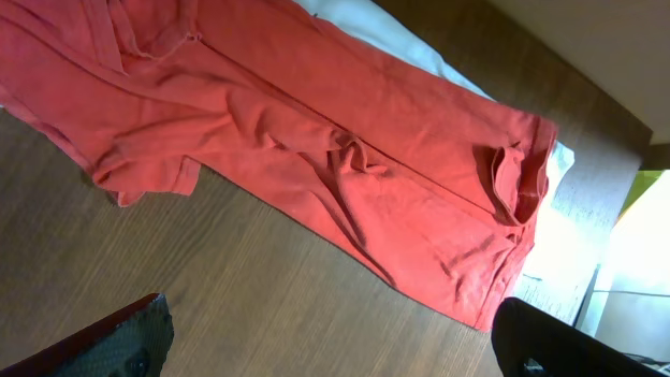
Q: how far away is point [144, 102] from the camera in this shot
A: It's 10.5 inches away.
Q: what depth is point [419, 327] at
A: I'd estimate 13.4 inches.
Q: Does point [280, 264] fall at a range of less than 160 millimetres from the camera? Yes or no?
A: No
